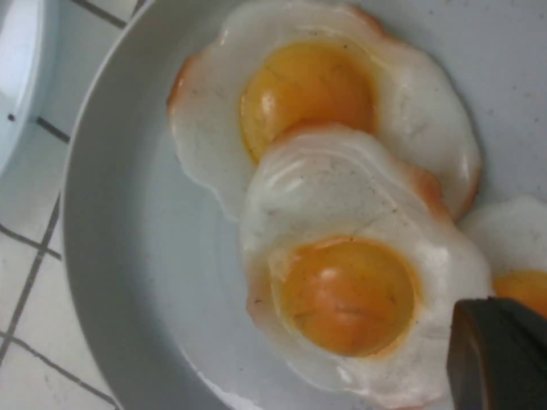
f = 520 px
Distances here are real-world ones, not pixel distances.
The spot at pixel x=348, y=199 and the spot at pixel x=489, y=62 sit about 54 mm from each other.
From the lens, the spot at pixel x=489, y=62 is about 141 mm away.
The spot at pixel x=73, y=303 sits 161 mm from the camera.
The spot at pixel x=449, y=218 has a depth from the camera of 139 mm.
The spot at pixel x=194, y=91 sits 149 mm from the camera.
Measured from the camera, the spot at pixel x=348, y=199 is 138 mm away.
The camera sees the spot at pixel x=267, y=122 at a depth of 147 mm.
